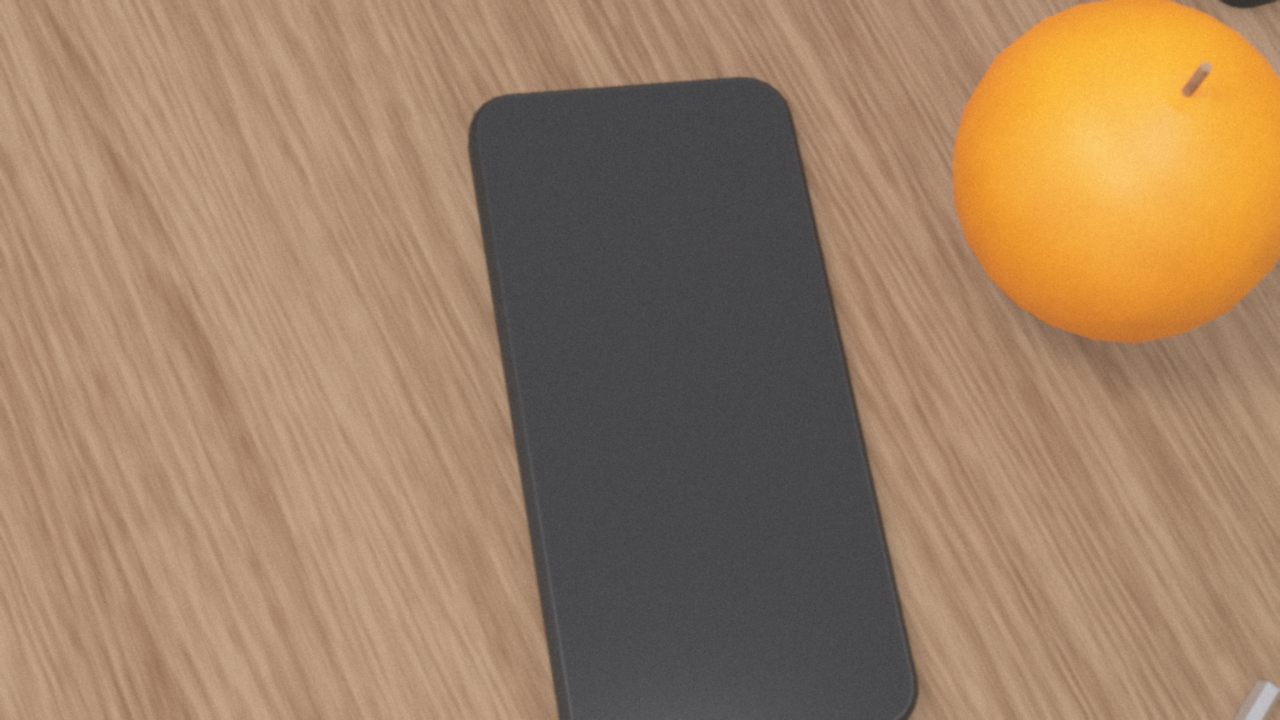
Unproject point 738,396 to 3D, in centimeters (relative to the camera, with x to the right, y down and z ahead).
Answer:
(2.1, 0.8, 46.7)

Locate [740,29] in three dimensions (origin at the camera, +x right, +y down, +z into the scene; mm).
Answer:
(24, -79, 513)

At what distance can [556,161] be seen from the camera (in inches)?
18.99

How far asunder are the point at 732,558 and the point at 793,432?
33mm

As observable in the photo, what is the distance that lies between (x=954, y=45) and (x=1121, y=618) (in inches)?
5.74

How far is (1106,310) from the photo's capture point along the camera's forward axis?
45.3cm

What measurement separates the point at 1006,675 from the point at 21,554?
208 millimetres

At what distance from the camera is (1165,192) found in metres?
0.437

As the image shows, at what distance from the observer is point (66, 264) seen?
46.3cm

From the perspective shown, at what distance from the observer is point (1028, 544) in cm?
47.3

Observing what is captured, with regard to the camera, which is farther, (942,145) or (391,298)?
(942,145)

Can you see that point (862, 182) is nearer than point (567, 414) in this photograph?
No

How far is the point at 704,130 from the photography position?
19.35 inches

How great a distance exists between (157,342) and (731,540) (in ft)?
0.427

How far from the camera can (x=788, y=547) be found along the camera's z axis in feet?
1.493

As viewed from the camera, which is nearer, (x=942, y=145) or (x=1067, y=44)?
(x=1067, y=44)

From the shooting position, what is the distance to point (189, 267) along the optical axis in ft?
1.534

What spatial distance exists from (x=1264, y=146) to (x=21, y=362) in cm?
26.5

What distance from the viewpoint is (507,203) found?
0.476m

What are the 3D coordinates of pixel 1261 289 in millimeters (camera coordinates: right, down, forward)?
(147, -17, 508)

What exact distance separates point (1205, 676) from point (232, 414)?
0.218m
